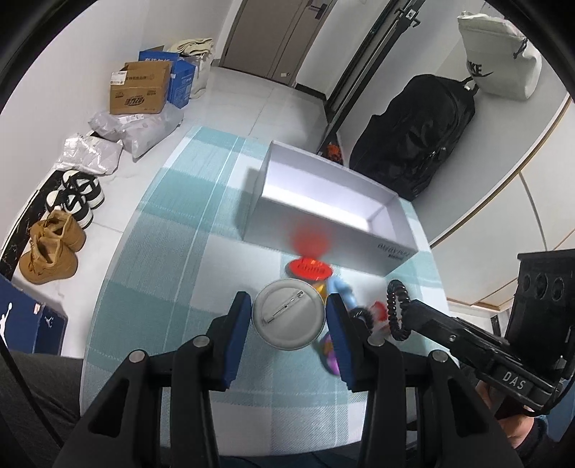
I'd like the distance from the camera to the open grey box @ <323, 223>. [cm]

The distance between the lens and the open grey box @ <323, 223> is 18.7 centimetres.

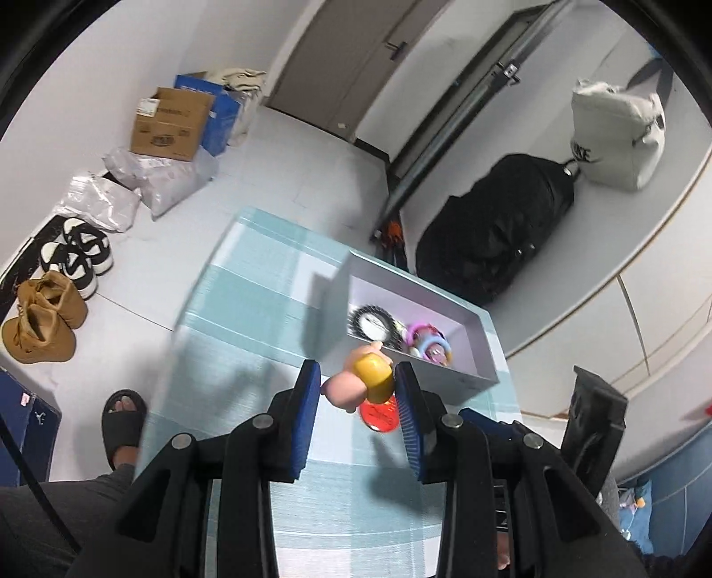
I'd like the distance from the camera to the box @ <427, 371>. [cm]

The distance between the lens and the box @ <427, 371> is 22.3 centimetres.

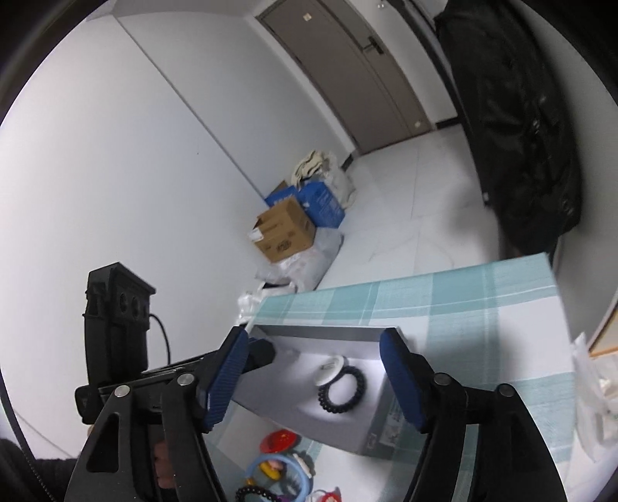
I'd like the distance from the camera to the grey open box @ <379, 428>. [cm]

The distance between the lens and the grey open box @ <379, 428> is 12.6 centimetres.

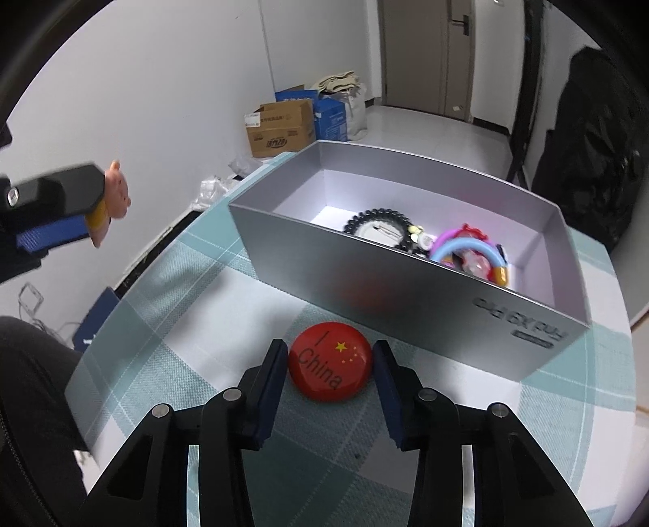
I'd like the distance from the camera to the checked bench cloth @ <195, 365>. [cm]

The distance between the lens and the checked bench cloth @ <195, 365> is 12.9 centimetres.

